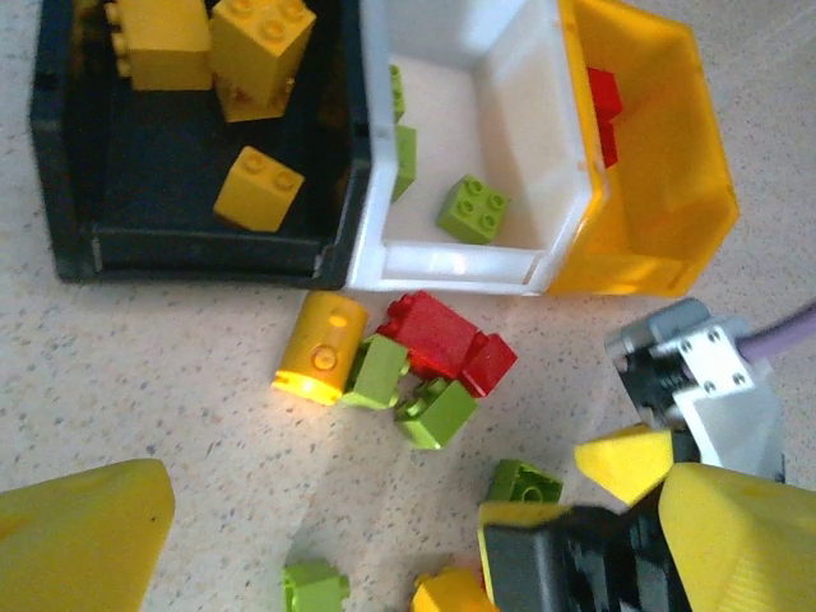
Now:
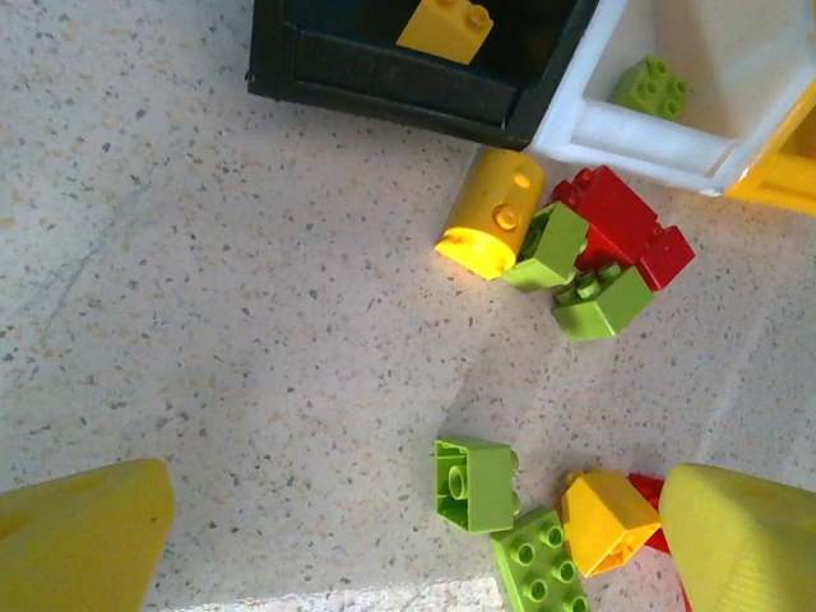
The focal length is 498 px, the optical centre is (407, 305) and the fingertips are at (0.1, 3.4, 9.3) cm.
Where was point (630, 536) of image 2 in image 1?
out of view
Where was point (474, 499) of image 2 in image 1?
out of view
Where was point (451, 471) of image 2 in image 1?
[293, 602]
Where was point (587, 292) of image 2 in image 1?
[414, 410]
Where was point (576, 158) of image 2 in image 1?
[394, 288]
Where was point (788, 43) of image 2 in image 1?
[566, 173]
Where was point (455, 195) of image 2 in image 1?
[291, 330]
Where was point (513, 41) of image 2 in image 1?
[325, 188]
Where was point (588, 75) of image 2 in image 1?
[383, 222]
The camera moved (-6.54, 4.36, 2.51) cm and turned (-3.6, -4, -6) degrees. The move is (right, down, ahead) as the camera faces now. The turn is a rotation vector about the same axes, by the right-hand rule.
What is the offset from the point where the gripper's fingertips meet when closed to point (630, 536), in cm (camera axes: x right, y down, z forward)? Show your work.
Same point in image 1: out of view, so can't triangulate
Estimated depth: about 20.4 cm
Right of the camera: about 9.2 cm
Down from the camera: about 9.6 cm
Offset = (right, down, depth) - fingertips = (9.2, 9.6, 20.4) - (0.1, 3.4, 9.3) = (9.1, 6.2, 11.1) cm
Between the fingers? no
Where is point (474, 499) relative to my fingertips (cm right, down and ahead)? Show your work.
Same point in image 1: out of view, so can't triangulate
Estimated depth: about 18.5 cm
Right of the camera = (x - centre x) * depth / focal length = (474 - 407) * 18.5 / 498 = 2.5 cm
Down from the camera = (y - centre y) * depth / focal length = (499 - 305) * 18.5 / 498 = 7.2 cm
Offset = (right, down, depth) - fingertips = (2.5, 7.2, 18.5) - (0.1, 3.4, 9.3) = (2.4, 3.8, 9.2) cm
Between the fingers? no
